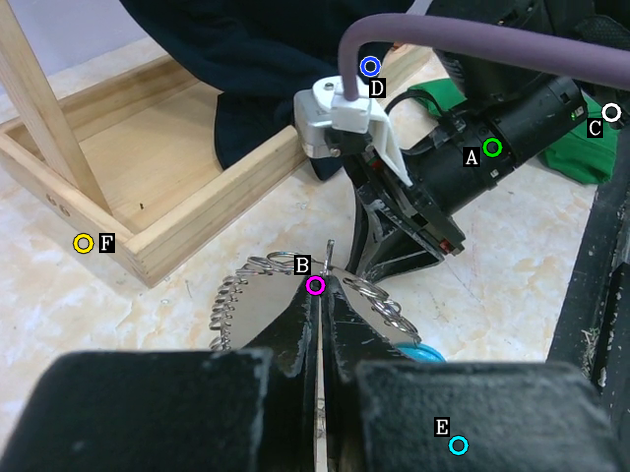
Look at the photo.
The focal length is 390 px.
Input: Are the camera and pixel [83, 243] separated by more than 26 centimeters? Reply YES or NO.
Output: YES
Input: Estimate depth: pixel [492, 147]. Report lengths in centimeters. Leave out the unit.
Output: 23.8
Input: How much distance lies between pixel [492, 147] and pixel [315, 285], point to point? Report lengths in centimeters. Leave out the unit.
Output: 16.6
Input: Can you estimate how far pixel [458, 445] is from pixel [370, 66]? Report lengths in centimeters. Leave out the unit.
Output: 50.2
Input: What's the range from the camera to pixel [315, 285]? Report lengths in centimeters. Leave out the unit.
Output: 13.6
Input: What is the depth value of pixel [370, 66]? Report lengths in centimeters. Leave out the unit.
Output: 47.4
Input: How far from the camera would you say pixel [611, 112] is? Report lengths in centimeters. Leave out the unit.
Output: 22.5
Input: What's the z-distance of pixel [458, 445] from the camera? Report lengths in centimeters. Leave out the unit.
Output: 3.0
